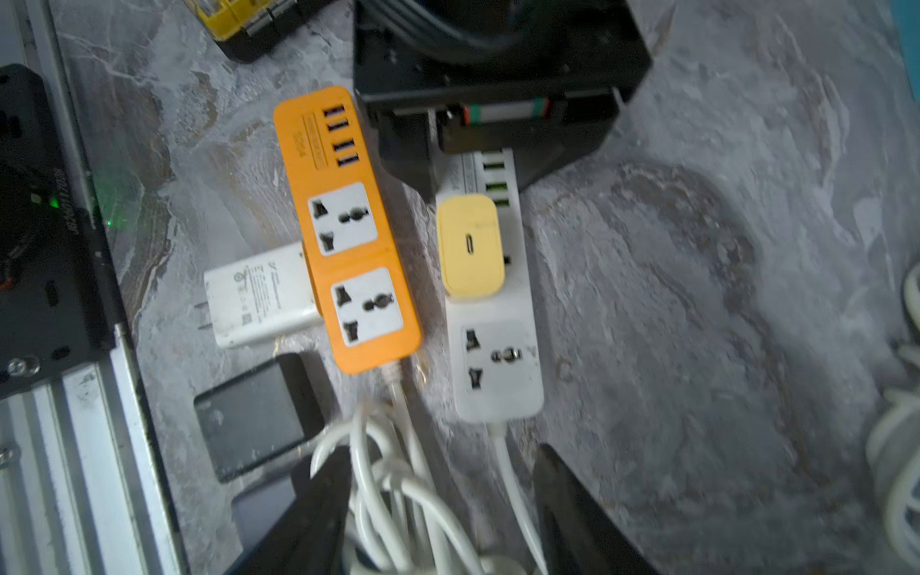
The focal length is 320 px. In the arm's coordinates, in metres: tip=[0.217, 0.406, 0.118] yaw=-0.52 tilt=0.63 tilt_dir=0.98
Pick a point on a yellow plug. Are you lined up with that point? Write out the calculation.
Yellow plug: pixel (470, 249)
Spot straight below the gripper: (440, 400)
Offset right in the image: about 0.012 m
Offset up in the image: about 0.072 m
Image right, in the arm's axes = (cos(yaw), sin(yaw)) = (cos(-0.52), sin(-0.52)) = (0.868, -0.497)
Image up, in the arm's axes = (-sin(yaw), cos(yaw)) = (0.497, 0.868)
Move = offset right * image right + offset up * image up = 0.012 * (0.868, -0.497) + 0.072 * (0.497, 0.868) = (0.046, 0.057) m
Target = tip + move = (0.217, 0.406) + (0.046, 0.057) = (0.263, 0.463) m
Distance to move = sqrt(0.046^2 + 0.057^2) = 0.073 m
Lined up (within 0.02 m)? 0.073 >= 0.02, so no
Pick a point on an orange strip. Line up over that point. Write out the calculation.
Orange strip: pixel (348, 224)
Spot straight below the gripper: (440, 400)
Offset right in the image: about -0.055 m
Offset up in the image: about 0.096 m
Image right, in the arm's axes = (cos(yaw), sin(yaw)) = (cos(-0.52), sin(-0.52)) = (0.868, -0.497)
Image up, in the arm's axes = (-sin(yaw), cos(yaw)) = (0.497, 0.868)
Move = offset right * image right + offset up * image up = -0.055 * (0.868, -0.497) + 0.096 * (0.497, 0.868) = (0.000, 0.111) m
Target = tip + move = (0.217, 0.406) + (0.000, 0.111) = (0.217, 0.517) m
Distance to move = sqrt(0.000^2 + 0.111^2) = 0.111 m
Lined up before the move (within 0.02 m)? 0.111 >= 0.02, so no
